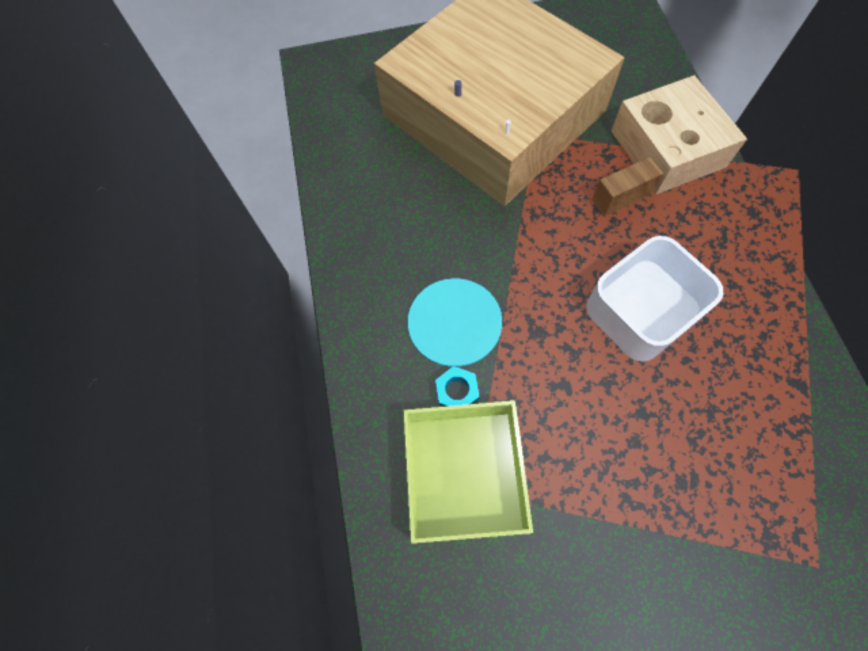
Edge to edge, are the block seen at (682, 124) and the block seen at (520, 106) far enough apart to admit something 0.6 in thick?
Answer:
yes
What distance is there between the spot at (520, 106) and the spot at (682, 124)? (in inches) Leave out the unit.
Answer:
7.3
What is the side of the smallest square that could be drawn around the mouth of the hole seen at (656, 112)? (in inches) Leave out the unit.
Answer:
1.3
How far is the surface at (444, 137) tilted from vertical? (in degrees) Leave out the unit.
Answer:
0
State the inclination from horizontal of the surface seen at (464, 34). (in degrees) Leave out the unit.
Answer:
0
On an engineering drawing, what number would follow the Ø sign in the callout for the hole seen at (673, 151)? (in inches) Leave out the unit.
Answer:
0.6
